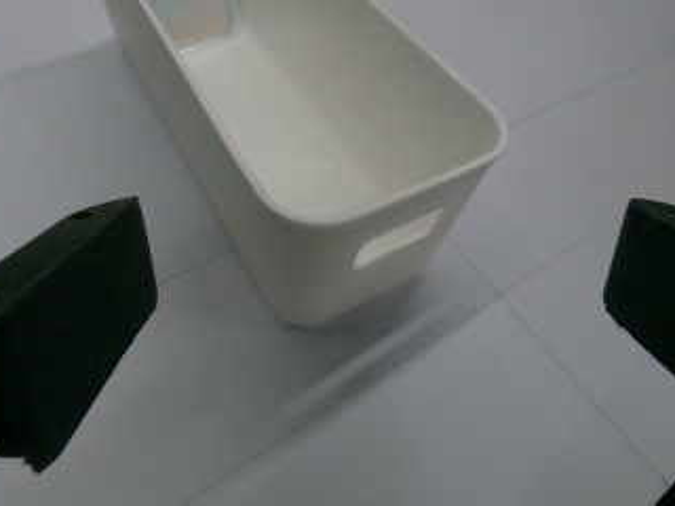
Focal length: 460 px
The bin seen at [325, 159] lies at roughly 27.6cm from the camera.
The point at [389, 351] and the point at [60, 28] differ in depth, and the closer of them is the point at [389, 351].
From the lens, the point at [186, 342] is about 20.9cm away.
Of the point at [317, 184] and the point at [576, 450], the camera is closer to the point at [576, 450].
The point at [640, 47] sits 38.3cm from the camera.
